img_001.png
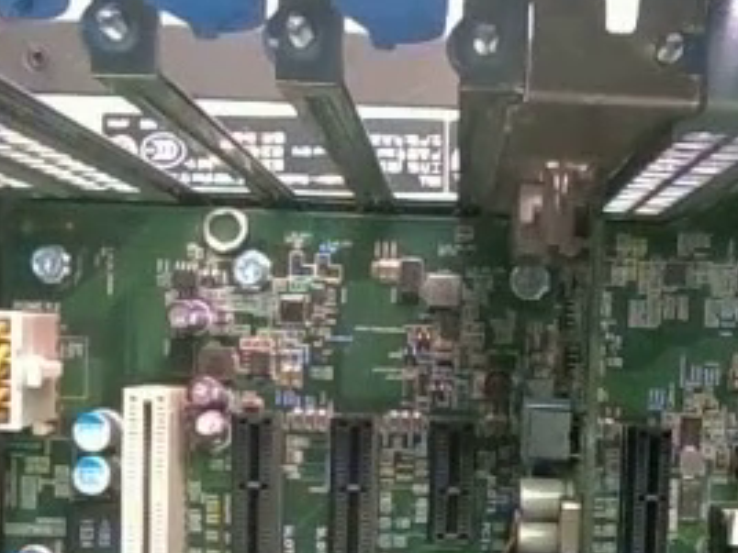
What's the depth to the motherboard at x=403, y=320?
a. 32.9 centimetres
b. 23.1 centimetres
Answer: b
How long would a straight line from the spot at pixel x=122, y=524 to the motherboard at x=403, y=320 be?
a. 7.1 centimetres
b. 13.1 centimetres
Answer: a
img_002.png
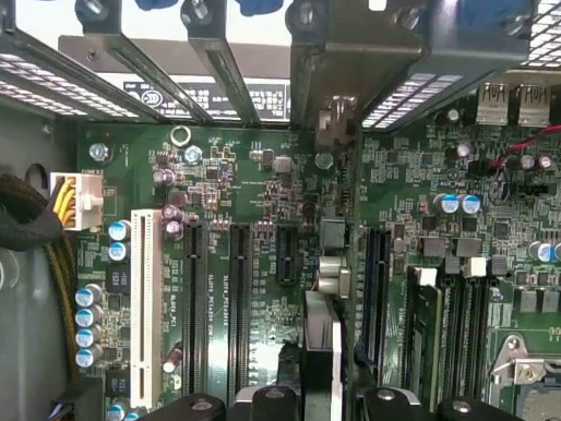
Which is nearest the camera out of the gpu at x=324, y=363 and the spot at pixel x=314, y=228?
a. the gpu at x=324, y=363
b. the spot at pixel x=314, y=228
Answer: a
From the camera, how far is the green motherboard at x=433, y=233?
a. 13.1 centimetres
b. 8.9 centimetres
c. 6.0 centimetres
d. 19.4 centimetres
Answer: d
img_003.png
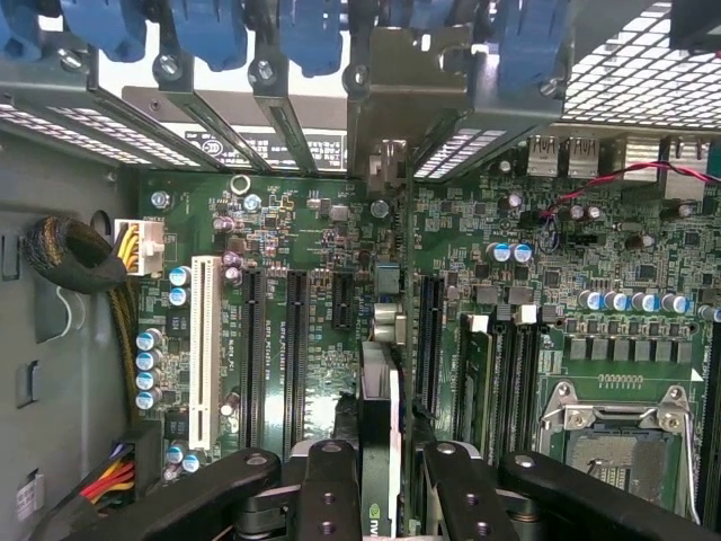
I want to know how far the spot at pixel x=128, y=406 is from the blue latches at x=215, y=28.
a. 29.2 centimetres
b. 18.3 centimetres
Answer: b
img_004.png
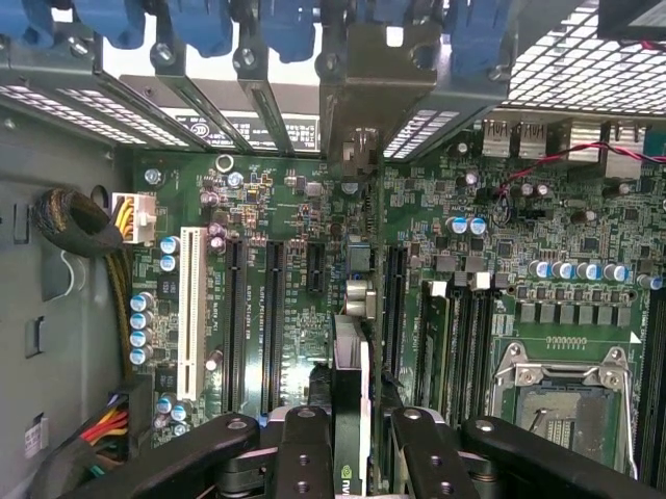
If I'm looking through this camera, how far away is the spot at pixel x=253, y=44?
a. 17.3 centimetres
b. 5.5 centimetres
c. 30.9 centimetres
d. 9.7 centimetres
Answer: d
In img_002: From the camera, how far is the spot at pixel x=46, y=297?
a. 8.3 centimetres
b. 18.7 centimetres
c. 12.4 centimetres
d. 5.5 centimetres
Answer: b
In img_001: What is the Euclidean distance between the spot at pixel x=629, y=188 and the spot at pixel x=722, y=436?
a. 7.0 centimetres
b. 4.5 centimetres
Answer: a
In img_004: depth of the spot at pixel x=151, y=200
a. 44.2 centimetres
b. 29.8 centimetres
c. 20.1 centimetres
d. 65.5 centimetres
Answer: c
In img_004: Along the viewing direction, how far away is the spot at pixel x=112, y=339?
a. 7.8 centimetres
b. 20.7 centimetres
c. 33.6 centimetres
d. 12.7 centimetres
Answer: b
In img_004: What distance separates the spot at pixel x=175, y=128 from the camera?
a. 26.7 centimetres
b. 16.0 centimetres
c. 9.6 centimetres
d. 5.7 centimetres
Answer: b
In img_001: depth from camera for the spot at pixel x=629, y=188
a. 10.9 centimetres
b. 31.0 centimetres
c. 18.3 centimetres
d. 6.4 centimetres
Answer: c
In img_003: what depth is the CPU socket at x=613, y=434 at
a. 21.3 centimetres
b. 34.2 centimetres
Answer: a
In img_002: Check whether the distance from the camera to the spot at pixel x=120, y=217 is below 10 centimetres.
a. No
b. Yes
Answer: a
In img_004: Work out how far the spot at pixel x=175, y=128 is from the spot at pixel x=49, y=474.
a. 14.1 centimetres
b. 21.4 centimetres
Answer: a
